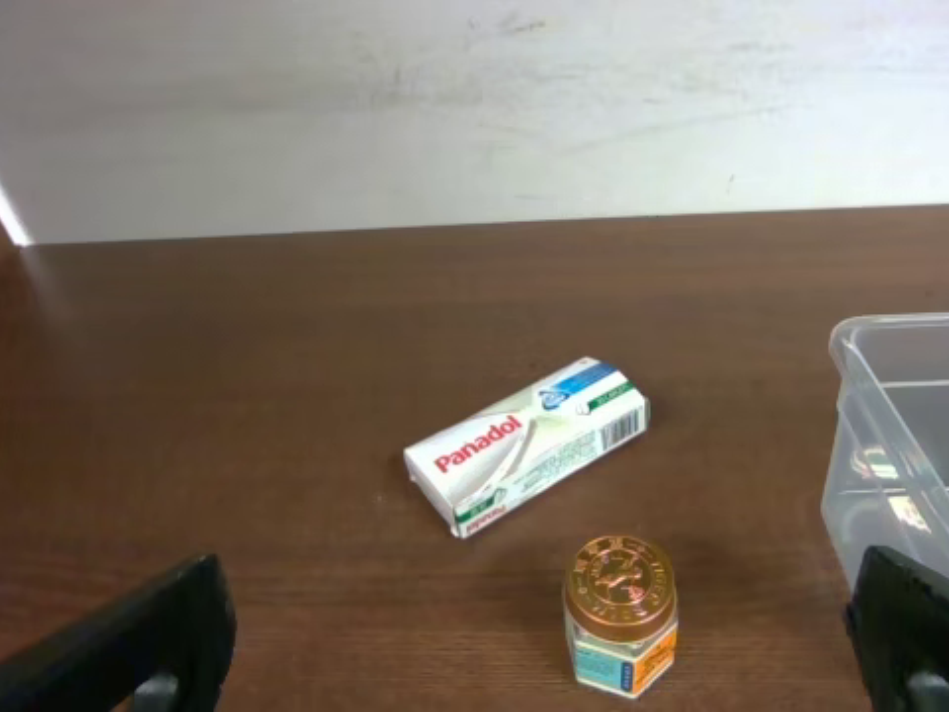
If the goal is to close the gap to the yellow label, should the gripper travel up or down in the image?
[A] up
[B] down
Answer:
B
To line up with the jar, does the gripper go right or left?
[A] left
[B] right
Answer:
B
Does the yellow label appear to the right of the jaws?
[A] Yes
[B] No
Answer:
A
